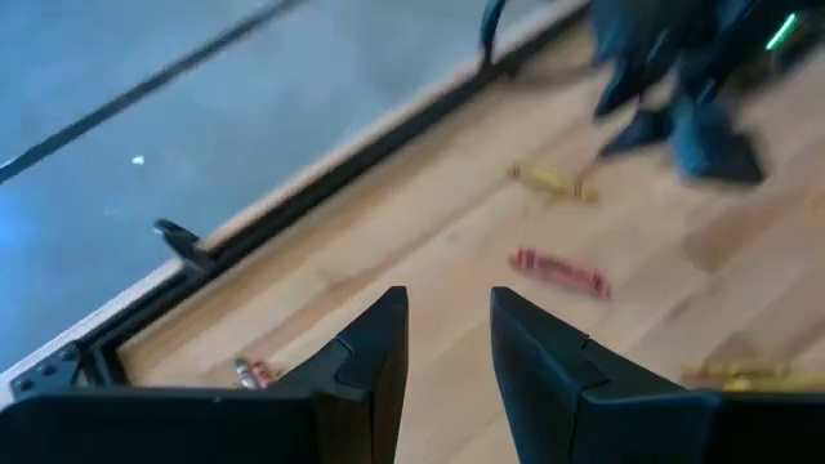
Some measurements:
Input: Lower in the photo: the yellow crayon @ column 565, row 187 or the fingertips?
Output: the fingertips
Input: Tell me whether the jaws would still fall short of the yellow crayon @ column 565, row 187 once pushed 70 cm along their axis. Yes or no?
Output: no
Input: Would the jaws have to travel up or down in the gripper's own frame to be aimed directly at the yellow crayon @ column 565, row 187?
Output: down
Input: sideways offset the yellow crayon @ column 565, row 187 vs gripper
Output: right 0.13 m
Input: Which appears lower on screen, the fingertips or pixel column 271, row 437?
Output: pixel column 271, row 437
